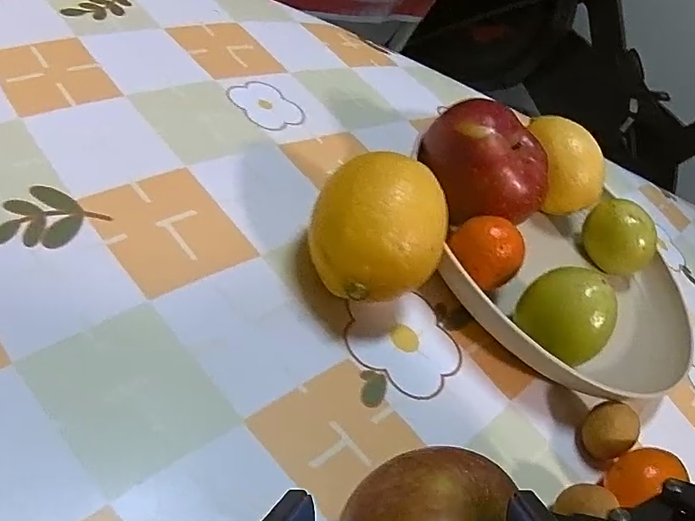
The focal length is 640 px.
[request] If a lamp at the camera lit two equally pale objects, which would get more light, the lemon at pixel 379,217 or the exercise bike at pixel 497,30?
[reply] The lemon
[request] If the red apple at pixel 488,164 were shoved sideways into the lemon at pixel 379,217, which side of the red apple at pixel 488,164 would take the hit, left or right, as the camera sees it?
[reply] Left
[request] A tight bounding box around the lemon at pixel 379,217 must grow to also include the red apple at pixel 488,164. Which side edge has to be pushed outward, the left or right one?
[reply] Right
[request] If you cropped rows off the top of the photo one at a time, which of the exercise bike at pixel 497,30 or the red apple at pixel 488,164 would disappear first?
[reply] The exercise bike
